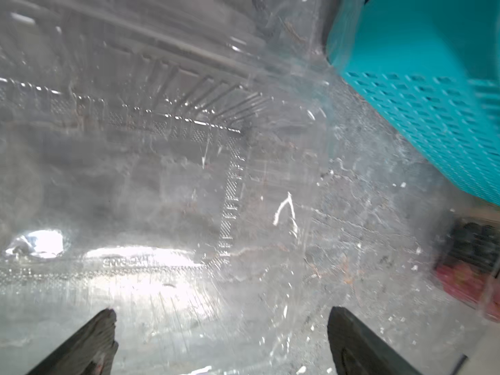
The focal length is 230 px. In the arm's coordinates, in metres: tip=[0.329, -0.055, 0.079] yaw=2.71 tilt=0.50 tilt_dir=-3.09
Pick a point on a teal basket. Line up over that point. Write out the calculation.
Teal basket: at (428, 106)
Where the gripper would land: (180, 254)
Gap right in the picture: about 0.142 m
Gap up in the picture: about 0.088 m
Picture right, in the arm's axes = (cos(yaw), sin(yaw)) = (cos(2.71), sin(2.71)) = (-0.908, 0.418)
Picture up, in the arm's axes = (-sin(yaw), cos(yaw)) = (-0.418, -0.908)
Move = gap right * picture right + gap up * picture up = 0.142 * (-0.908, 0.418) + 0.088 * (-0.418, -0.908) = (-0.166, -0.021) m
New position = tip + move = (0.329, -0.055) + (-0.166, -0.021) = (0.163, -0.076) m
Length of the move = sqrt((-0.166)^2 + (-0.021)^2) = 0.167 m
Lined up before the move (within 0.02 m)? 0.167 >= 0.02, so no
